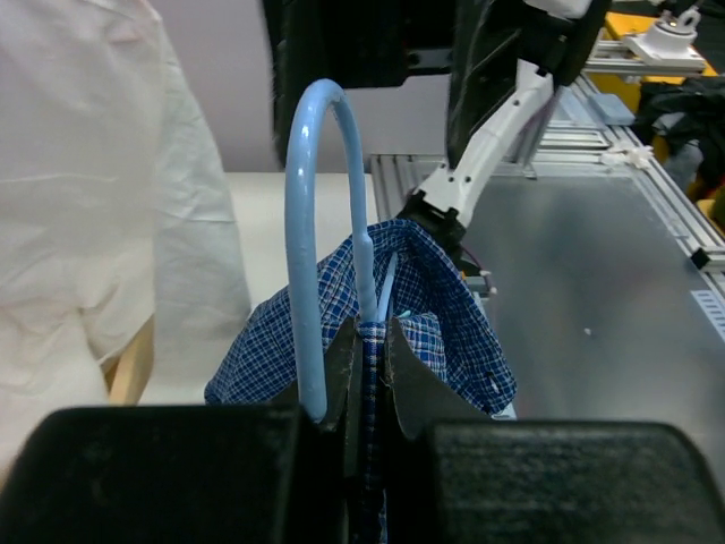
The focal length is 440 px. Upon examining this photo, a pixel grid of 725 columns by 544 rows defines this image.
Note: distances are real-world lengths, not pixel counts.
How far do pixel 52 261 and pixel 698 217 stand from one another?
98.9 cm

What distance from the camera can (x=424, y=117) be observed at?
791mm

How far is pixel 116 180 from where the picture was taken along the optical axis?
405 millimetres

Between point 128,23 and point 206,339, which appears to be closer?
point 128,23

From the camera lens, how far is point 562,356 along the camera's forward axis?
58.1 centimetres

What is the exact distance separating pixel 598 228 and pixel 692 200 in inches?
56.49

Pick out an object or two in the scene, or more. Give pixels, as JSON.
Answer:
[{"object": "shirt", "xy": [448, 311]}, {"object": "hanger", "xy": [308, 181]}]

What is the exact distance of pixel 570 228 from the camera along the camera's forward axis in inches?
29.42

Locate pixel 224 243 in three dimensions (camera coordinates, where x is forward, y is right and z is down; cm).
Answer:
(41.1, -13.3, -2.7)

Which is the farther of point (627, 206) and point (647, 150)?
point (647, 150)

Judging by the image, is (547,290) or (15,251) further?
(547,290)

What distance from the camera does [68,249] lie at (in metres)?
0.471

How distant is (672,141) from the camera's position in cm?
180.1

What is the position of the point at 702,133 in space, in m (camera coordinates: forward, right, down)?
(1.744, 1.334, -0.556)

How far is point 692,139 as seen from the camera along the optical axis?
175.9cm

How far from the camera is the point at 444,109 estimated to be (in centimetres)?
78.2

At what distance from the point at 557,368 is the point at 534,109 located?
1.061ft

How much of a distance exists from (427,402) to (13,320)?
0.569 metres
